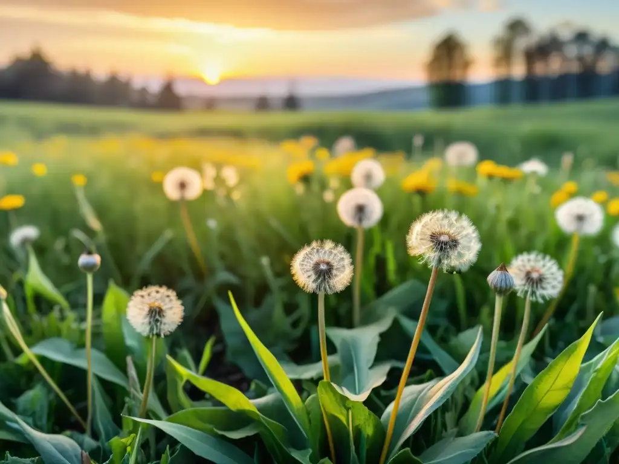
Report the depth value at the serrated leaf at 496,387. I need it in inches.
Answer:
23.4 in
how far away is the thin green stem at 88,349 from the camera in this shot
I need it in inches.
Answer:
23.9 in
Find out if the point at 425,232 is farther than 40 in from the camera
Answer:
No
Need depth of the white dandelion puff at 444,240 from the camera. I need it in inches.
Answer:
18.9 in
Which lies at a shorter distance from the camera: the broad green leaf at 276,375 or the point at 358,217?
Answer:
The broad green leaf at 276,375
